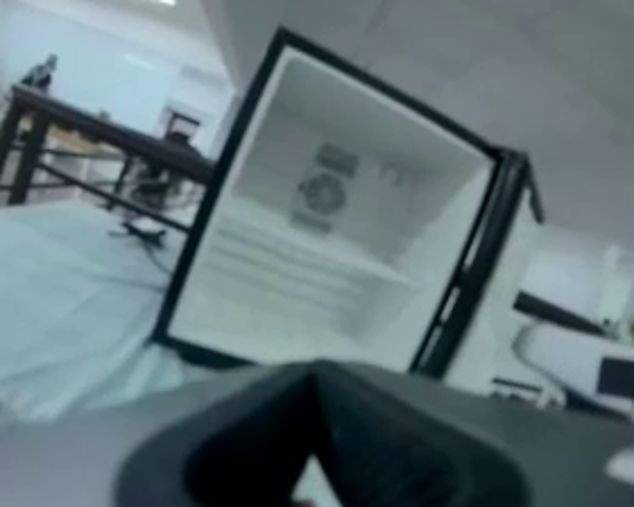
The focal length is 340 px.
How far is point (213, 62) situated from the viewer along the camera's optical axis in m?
4.186

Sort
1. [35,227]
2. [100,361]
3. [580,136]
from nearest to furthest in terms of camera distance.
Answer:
[100,361] → [35,227] → [580,136]

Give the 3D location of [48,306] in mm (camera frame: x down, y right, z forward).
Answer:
(88, -375, 409)

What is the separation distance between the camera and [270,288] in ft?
2.203

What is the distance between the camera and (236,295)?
2.118 feet

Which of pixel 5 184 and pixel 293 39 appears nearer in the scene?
pixel 293 39

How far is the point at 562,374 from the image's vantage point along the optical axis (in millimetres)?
143

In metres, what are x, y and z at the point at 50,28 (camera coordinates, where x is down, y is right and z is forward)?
(-3.168, -3.957, 3.490)

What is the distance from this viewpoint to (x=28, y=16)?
3335mm

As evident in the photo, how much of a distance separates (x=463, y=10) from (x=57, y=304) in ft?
11.256

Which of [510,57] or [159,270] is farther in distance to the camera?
[510,57]

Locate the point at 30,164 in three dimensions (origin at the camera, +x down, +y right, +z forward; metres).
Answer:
(-0.286, -1.037, 0.973)

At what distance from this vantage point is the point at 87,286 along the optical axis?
1.696 ft

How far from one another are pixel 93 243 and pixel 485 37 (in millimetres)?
3569

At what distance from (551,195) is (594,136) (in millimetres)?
1016

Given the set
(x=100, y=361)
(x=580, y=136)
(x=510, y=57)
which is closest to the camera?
(x=100, y=361)

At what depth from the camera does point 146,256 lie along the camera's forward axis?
76.9 centimetres

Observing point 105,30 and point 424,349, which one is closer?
point 424,349

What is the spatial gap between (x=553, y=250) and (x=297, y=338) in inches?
228.21

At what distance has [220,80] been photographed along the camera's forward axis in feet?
14.176

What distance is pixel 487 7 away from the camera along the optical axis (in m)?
2.296

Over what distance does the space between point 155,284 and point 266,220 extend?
10.43 inches

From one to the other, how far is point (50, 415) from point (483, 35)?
12.306 feet
